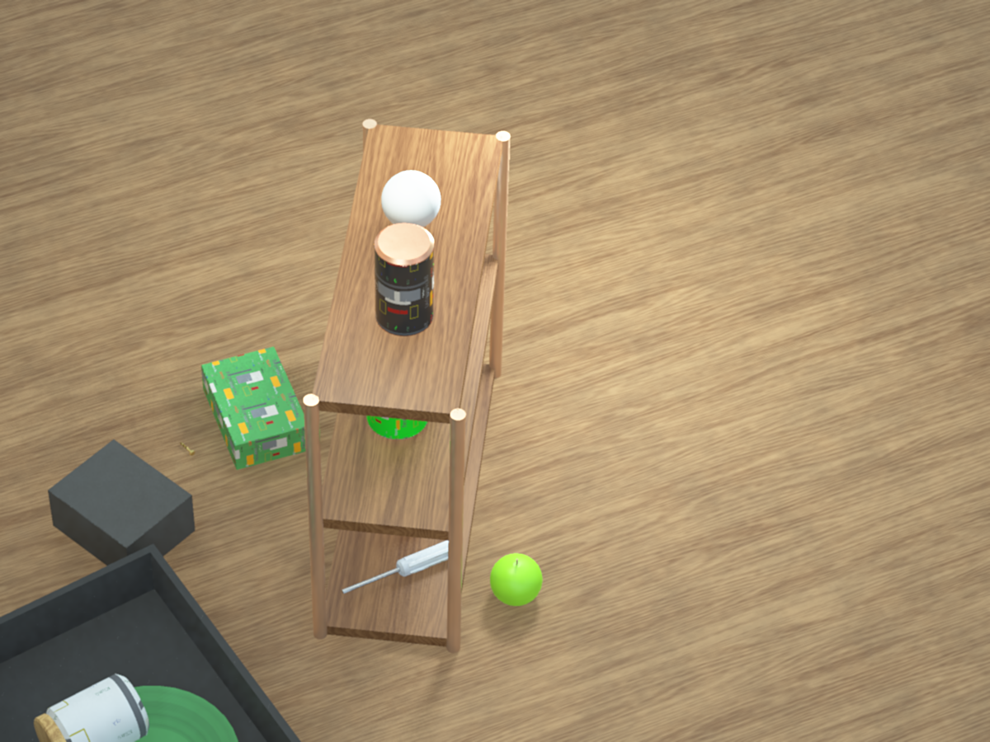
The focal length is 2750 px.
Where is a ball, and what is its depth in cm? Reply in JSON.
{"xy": [411, 199], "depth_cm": 317.4}
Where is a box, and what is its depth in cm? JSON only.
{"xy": [255, 407], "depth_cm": 353.4}
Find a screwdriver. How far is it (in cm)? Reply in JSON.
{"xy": [412, 564], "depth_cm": 337.9}
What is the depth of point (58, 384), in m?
3.62
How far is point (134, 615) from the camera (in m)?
3.36
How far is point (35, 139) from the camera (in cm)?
394.0
